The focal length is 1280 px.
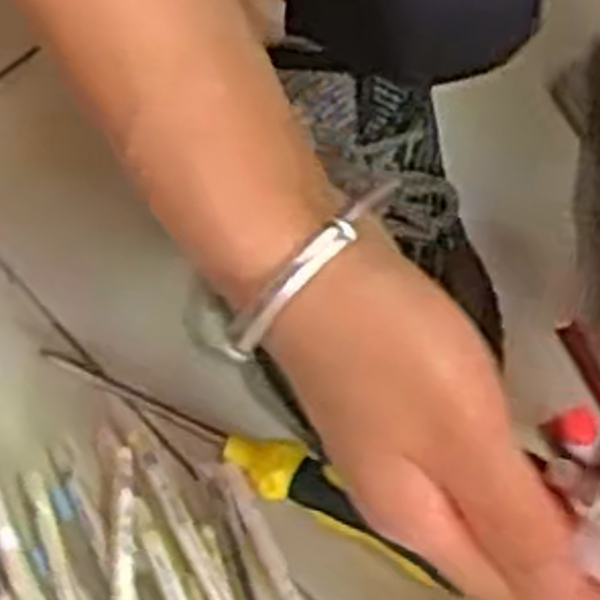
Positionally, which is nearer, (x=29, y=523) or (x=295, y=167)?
(x=295, y=167)

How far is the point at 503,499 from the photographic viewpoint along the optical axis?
314 mm

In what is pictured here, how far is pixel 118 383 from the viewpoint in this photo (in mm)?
528

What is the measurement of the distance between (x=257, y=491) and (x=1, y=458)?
10.1 centimetres

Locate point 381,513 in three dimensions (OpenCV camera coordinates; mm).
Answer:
(21, 56, 331)

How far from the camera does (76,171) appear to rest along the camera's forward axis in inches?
22.46

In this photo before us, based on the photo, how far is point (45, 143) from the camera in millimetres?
574

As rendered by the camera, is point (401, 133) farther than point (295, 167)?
Yes

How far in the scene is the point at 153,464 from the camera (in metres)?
0.50

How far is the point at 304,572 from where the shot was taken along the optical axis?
1.621 ft

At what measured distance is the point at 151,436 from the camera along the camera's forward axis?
509mm

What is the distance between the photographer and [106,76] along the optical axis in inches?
12.71

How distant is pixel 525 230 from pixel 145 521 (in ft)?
0.70

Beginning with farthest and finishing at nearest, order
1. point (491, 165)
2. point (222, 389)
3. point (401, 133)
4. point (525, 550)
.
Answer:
point (491, 165) > point (222, 389) > point (401, 133) > point (525, 550)

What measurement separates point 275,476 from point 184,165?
0.674 feet

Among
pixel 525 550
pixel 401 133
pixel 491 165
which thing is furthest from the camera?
pixel 491 165

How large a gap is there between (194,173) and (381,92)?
167 mm

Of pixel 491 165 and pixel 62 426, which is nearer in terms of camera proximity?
pixel 62 426

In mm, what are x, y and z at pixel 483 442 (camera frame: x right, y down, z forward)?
(45, 35, 313)

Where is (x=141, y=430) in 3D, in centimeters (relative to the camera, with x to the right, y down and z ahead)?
(-6.3, 5.2, 51.0)

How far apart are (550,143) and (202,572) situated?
9.83 inches

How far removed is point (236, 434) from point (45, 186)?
0.471ft

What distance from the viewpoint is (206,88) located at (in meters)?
0.33
